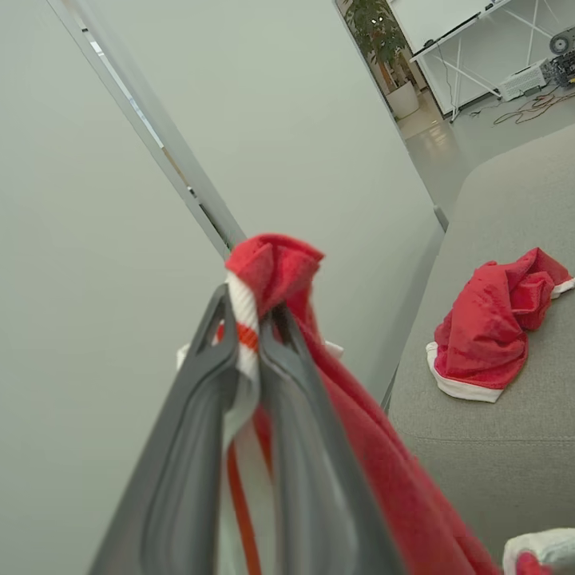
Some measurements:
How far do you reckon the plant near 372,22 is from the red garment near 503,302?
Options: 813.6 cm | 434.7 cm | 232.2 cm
434.7 cm
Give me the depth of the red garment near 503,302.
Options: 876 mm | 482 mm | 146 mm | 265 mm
482 mm
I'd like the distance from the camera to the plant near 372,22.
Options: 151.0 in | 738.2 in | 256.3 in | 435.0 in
151.0 in
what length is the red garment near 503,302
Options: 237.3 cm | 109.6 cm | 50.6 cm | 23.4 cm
23.4 cm
